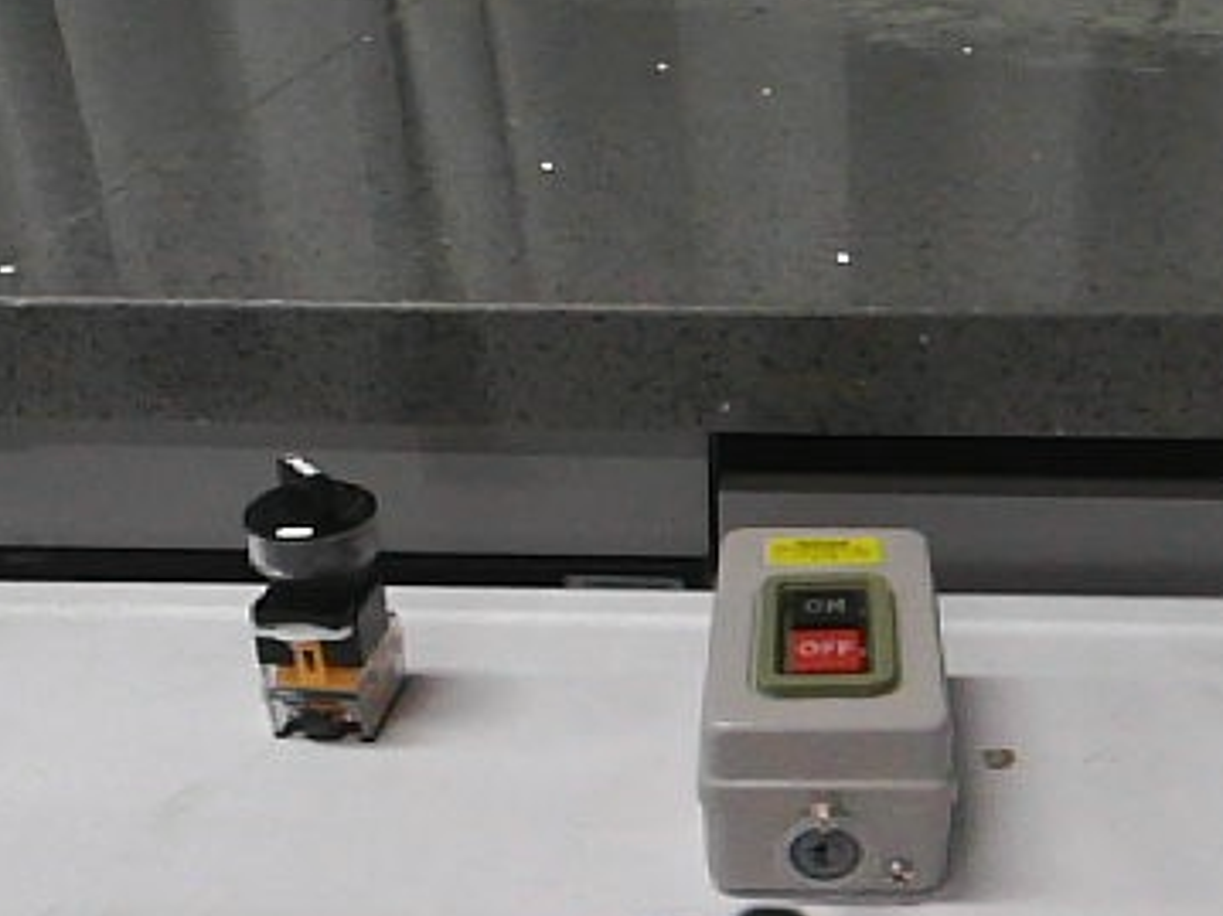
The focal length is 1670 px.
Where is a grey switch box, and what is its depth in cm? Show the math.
Pixel: (822, 720)
Opposite edges: (703, 711), (948, 711)
Span in pixels = 948 - 703 = 245 px
True span ≈ 5.5 cm
Depth = focal length × true span / span in pixels = 1670 × 5.5 / 245 = 37.5 cm
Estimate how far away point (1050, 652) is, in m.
0.489
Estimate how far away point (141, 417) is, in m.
0.505
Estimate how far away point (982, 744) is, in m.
0.447
